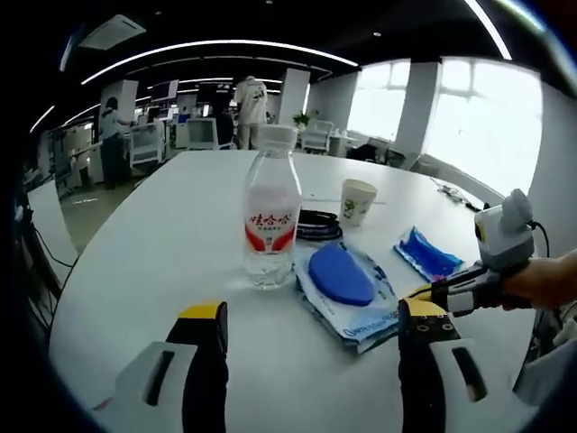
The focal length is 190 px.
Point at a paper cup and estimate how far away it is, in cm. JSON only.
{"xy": [357, 198], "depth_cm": 35.1}
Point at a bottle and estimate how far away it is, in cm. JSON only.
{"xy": [273, 193], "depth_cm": 15.4}
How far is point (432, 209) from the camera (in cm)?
59.6
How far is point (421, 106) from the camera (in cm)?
214.8
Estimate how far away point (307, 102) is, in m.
5.79
